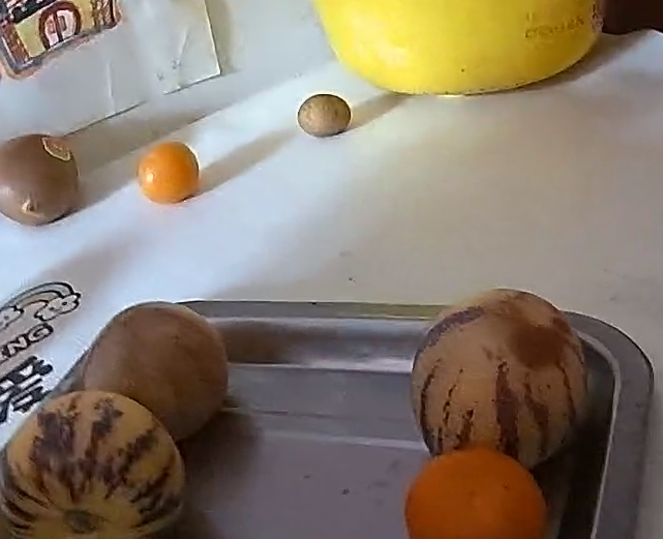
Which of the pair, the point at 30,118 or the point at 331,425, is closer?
the point at 331,425

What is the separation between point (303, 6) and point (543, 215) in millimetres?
296

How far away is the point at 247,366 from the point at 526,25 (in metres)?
0.251

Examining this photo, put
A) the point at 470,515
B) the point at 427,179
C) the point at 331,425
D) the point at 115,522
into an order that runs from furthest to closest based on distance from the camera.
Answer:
the point at 427,179, the point at 331,425, the point at 115,522, the point at 470,515

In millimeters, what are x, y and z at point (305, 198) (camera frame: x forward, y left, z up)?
(389, 13, 36)

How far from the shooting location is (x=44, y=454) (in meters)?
0.190

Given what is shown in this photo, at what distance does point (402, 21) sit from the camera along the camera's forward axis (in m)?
0.407

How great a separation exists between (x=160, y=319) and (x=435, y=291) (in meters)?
0.106

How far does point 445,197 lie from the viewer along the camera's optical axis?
1.170ft

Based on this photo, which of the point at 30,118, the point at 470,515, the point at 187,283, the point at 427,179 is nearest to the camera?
the point at 470,515

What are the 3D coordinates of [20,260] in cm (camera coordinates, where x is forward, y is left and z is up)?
(41.6, 17.6, 1.1)

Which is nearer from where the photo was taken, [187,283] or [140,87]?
[187,283]

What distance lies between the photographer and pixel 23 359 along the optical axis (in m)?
0.326

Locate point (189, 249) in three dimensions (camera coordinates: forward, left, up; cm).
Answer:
(37.1, 6.8, 1.1)

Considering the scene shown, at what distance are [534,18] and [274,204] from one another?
174mm

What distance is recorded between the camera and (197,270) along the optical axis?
0.352 m

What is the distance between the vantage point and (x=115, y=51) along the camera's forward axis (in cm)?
48.0

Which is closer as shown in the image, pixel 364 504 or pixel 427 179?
pixel 364 504

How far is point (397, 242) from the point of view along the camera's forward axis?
0.332 m

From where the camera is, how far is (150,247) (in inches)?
15.09

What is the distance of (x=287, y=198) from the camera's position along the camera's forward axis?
1.291 feet

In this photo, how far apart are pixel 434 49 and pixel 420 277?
17.2 centimetres

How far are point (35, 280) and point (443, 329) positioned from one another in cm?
26.2
